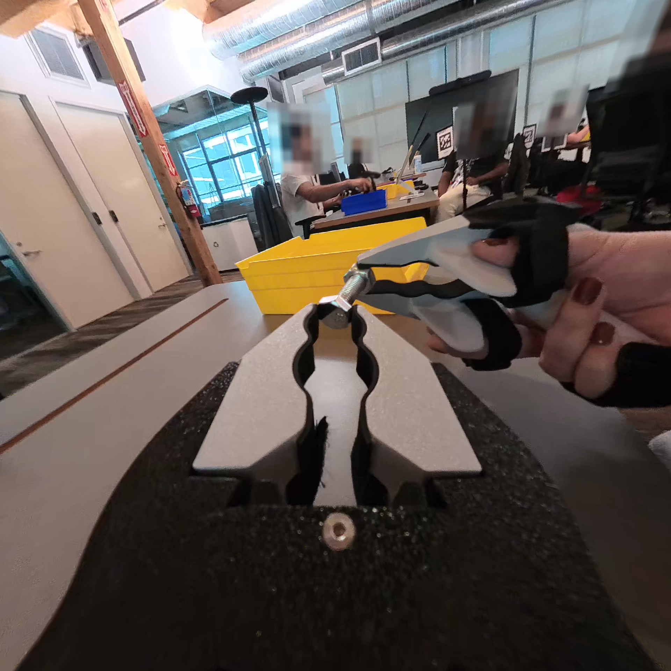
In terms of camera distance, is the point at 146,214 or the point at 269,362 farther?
the point at 146,214

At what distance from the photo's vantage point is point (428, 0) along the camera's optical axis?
3.718 meters

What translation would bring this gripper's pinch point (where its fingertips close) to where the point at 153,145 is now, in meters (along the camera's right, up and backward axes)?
(-1.935, 2.005, -2.848)

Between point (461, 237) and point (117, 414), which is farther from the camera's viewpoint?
point (117, 414)

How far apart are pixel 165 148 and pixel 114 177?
1408 mm

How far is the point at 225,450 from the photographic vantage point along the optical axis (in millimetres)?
67

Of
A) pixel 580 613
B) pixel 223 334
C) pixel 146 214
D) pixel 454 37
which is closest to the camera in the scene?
pixel 580 613

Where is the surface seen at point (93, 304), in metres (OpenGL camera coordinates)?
(-3.069, 0.397, -3.575)

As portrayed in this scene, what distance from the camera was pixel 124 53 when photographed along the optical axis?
2.726 metres

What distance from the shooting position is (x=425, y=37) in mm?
4609

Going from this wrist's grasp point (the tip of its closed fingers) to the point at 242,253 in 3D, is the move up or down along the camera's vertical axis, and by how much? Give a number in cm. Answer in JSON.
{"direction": "up", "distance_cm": 128.8}

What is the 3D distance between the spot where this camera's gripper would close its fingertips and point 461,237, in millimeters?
79

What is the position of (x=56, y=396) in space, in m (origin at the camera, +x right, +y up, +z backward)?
(-0.407, -0.088, -0.410)

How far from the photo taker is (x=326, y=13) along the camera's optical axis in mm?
3576

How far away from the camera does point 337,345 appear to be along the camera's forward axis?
14.59 inches

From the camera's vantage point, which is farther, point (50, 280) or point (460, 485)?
point (50, 280)

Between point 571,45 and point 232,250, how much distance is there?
20.445 feet

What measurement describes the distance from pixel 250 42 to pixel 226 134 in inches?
57.12

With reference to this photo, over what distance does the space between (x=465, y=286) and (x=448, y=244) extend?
0.045 meters

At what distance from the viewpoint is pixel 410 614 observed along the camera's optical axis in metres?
0.041

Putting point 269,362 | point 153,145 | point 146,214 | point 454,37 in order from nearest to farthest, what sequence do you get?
point 269,362
point 153,145
point 146,214
point 454,37

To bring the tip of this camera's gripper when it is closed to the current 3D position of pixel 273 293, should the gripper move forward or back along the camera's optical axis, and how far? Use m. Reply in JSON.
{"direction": "forward", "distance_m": 0.338}

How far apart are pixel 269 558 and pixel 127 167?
18.408 ft

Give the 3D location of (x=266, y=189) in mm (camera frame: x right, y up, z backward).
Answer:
(-457, 973, -1873)

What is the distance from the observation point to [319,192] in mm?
1967

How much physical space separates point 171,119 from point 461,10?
4882 mm

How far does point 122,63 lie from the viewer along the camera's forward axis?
8.907 feet
